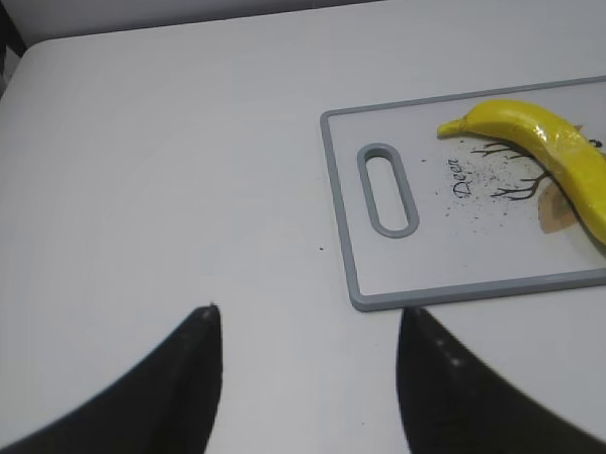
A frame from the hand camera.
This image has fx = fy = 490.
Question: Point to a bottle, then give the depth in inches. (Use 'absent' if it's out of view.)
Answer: absent

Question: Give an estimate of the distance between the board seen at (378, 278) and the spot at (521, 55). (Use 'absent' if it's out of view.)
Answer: 13.1 in

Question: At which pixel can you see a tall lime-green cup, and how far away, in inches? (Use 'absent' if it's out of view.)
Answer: absent

